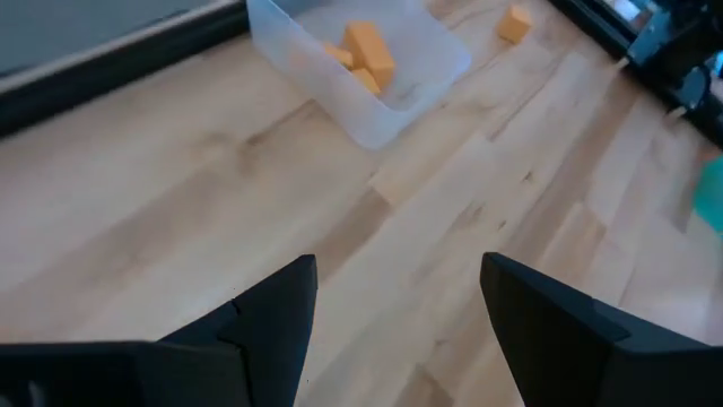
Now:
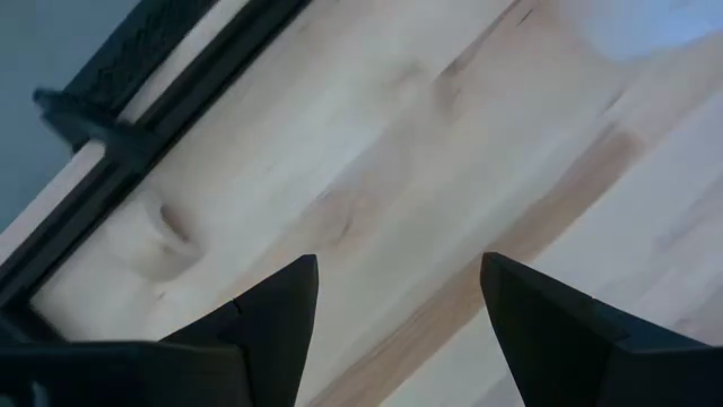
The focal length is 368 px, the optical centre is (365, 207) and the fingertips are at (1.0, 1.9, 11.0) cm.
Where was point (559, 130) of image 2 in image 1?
[335, 189]
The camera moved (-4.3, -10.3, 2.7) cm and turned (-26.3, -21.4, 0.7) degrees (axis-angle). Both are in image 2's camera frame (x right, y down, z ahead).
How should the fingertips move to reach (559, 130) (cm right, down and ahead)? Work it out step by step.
In image 1: (335, 189)
Lens distortion: small
Without the rotation = (335, 189) rotated by (26.3, 21.4, -0.7) degrees = (483, -6)
Parallax in y = -6 - 130 = -136 px
Pixels from centre = -6 - 207 = -213 px
Depth = (focal length * move down - pixels from centre * move ahead) / parallax = (368 * (-10.3) - (-213) * 2.7) / (-136) = (-3790.4 - (-575.1)) / (-136) = -3215.3 / (-136) = 23.6 cm
Right of the camera: about 12.6 cm
Down from the camera: about -5.0 cm
Offset = (right, down, depth) - fingertips = (12.6, -5.0, 23.6) - (1.0, 1.9, 11.0) = (11.6, -6.9, 12.6) cm
Would closing now pinch that exact spot? no
